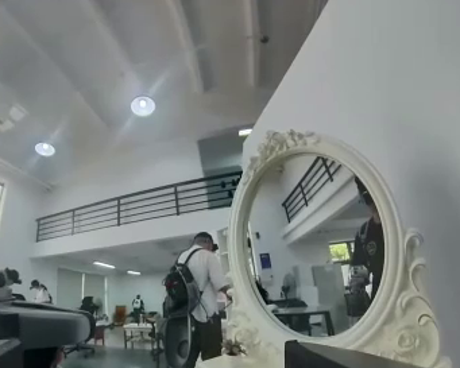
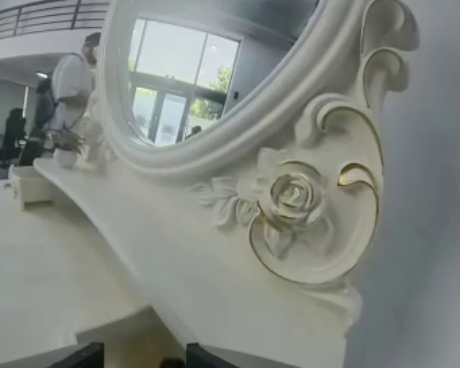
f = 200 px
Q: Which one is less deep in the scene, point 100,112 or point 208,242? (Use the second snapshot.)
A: point 208,242
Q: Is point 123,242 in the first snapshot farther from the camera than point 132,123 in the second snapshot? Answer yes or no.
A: yes
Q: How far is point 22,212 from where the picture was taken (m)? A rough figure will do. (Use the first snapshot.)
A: approximately 3.5 metres
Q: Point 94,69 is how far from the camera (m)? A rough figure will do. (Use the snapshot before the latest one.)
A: approximately 3.5 metres
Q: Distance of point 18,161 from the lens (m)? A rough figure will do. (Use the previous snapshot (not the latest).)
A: approximately 3.7 metres
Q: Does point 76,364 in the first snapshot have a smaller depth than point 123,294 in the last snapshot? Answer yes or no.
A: no
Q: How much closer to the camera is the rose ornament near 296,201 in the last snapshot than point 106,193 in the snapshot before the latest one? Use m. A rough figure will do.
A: 4.4 metres
